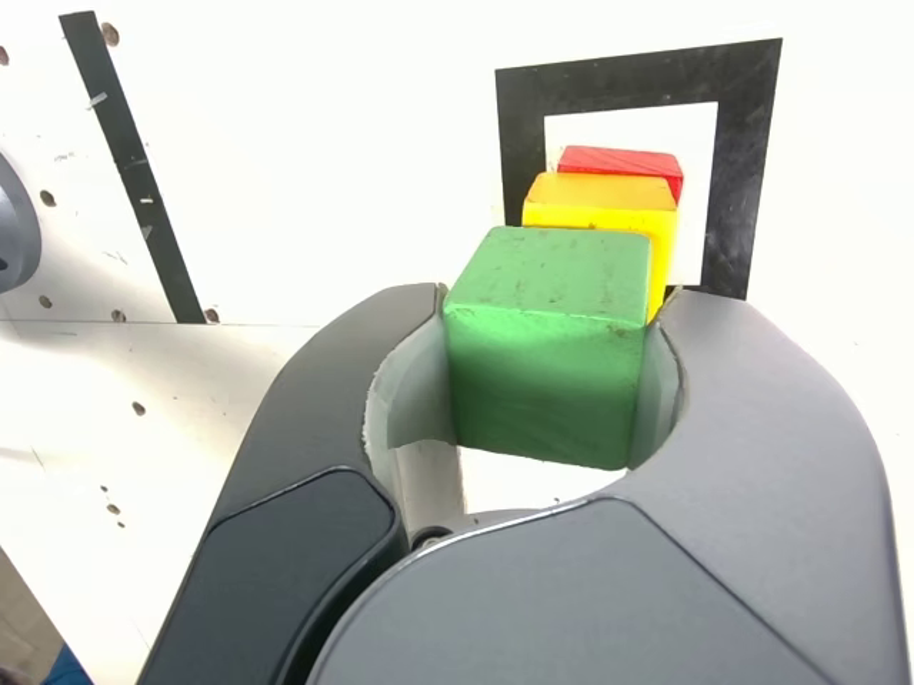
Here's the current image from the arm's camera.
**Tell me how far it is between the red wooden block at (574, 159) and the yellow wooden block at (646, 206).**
6.0cm

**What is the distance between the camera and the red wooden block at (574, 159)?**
19.1cm

